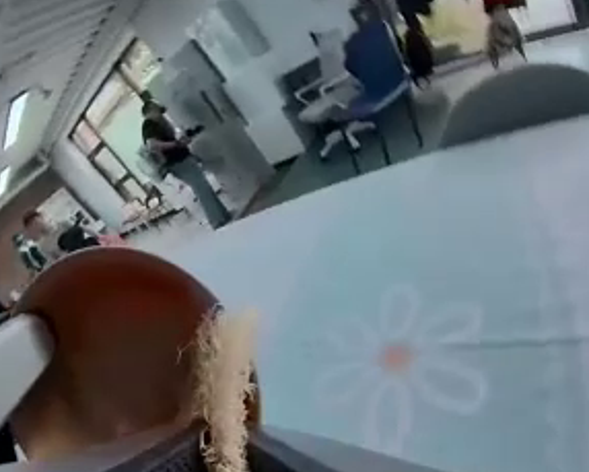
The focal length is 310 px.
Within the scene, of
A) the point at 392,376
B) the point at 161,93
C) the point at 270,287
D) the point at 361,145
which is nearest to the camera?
the point at 392,376

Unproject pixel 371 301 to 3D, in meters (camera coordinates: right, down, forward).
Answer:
(0.079, 0.065, 0.314)

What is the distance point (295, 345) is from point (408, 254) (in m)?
0.156

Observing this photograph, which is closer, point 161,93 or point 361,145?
point 361,145

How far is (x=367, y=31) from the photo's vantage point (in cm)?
179.9

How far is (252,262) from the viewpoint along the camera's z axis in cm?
49.7

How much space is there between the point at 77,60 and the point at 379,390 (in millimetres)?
4956

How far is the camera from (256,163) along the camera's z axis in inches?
135.52

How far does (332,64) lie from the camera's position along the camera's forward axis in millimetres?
2383

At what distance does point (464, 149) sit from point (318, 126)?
2901 mm

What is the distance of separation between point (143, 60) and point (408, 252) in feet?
15.005

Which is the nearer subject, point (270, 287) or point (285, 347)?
point (285, 347)

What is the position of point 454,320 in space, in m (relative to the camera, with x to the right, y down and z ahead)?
(0.137, 0.068, 0.252)

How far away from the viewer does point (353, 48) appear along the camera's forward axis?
1.910 m

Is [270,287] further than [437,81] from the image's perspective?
No

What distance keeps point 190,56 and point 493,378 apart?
3.445 m

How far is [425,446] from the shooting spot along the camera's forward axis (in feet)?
0.609

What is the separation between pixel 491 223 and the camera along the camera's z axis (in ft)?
1.016

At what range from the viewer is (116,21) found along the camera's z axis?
3019 millimetres

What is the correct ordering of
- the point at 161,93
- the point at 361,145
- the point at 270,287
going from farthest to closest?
the point at 161,93 → the point at 361,145 → the point at 270,287

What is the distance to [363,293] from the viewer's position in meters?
0.329

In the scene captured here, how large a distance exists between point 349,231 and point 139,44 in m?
4.448

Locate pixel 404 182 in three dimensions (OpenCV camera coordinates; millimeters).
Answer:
(158, -77, 447)
